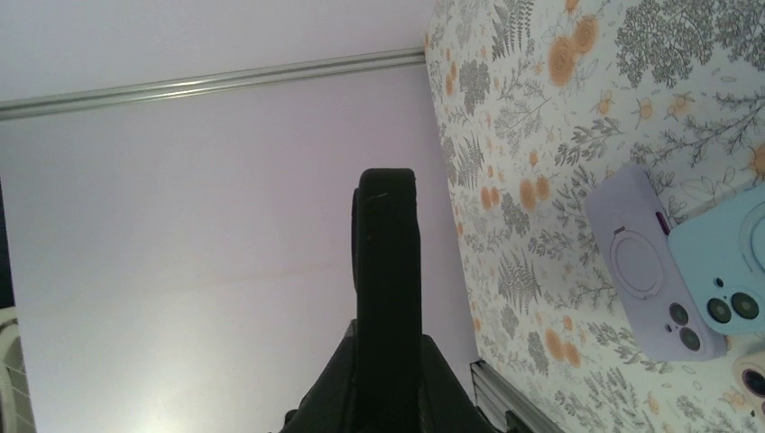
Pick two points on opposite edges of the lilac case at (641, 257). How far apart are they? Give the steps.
Physical span: about 15.0 cm
Edges: (605, 180), (690, 360)
Span in pixels = sqrt((690 - 605)^2 + (360 - 180)^2) = 199 px
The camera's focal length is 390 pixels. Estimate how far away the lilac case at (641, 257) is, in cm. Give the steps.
Distance = focal length * physical span / span in pixels = 390 * 15.0 / 199 = 29.4 cm
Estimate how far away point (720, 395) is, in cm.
27.0
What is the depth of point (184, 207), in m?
0.84
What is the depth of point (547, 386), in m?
0.54
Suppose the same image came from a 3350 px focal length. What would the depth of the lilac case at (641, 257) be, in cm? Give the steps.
Distance = focal length * physical span / span in pixels = 3350 * 15.0 / 199 = 252.5 cm
